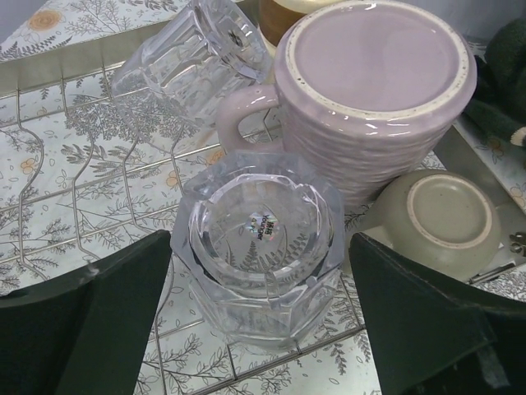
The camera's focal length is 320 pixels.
If this photo were flipped upside down, would the lilac mug appear below the cup? yes
Sliding the lilac mug straight sideways out of the frame, which way is the shorter trip, right or left? right
Scanning this image left to right, as in English, would you reach the cup after or before the centre? after
If the lilac mug were shoved to the right across the picture, would it head toward the middle or the edge? the edge
Pushing it away from the image centre, which direction does the cup go: left or right? right
